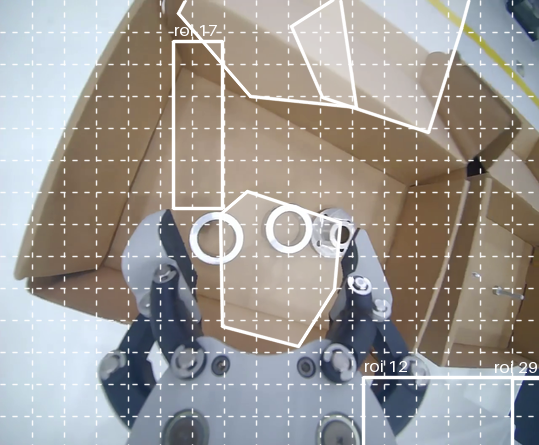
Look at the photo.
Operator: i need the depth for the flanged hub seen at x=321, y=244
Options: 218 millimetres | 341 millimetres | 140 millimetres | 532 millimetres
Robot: 218 millimetres
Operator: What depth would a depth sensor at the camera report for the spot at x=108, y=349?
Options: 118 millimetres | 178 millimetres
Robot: 178 millimetres
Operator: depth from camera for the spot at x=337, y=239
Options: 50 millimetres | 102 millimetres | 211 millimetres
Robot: 211 millimetres
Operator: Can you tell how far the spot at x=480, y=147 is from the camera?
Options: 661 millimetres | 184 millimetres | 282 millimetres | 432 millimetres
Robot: 184 millimetres
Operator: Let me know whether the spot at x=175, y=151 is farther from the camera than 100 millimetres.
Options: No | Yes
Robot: Yes
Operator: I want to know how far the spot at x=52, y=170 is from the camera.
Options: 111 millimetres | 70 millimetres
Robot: 111 millimetres
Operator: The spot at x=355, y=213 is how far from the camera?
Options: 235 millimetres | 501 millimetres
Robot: 235 millimetres
